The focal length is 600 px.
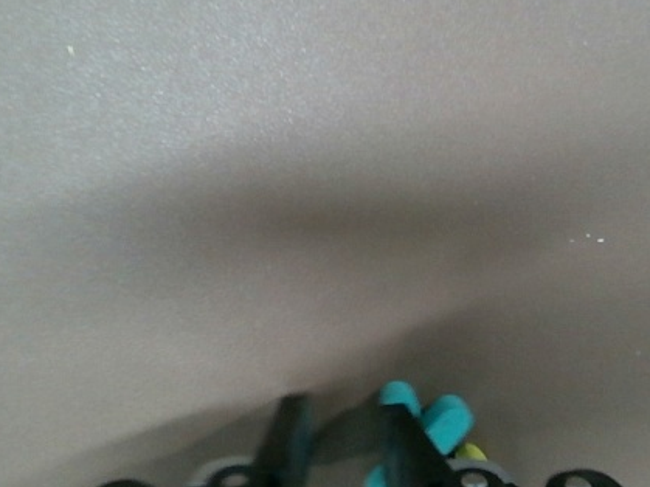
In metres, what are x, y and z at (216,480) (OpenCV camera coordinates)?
(-0.021, 0.046, 0.122)

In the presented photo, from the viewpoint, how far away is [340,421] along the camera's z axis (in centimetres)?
16.0

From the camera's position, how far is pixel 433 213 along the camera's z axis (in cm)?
15.3

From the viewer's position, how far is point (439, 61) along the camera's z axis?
0.146 metres

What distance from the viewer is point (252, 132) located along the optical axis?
147mm

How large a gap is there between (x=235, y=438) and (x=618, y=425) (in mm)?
106

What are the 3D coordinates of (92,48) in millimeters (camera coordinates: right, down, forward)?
(-54, -45, 142)

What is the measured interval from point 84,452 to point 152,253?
53mm

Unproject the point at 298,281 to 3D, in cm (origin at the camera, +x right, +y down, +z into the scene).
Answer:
(-0.6, 0.9, 15.4)

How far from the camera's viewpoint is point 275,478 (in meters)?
0.129

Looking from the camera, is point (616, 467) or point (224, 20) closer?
point (224, 20)

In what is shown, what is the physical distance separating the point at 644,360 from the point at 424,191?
0.263ft

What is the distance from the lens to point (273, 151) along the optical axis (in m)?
0.148

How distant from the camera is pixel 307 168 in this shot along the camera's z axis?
149 millimetres

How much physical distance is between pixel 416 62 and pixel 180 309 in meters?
0.084

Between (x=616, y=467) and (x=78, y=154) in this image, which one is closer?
(x=78, y=154)

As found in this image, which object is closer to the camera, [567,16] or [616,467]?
[567,16]

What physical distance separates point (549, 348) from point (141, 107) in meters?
0.122

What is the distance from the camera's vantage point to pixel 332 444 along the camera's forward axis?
0.161 meters

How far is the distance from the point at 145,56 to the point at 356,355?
90 mm

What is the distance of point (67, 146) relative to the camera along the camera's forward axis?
146 millimetres
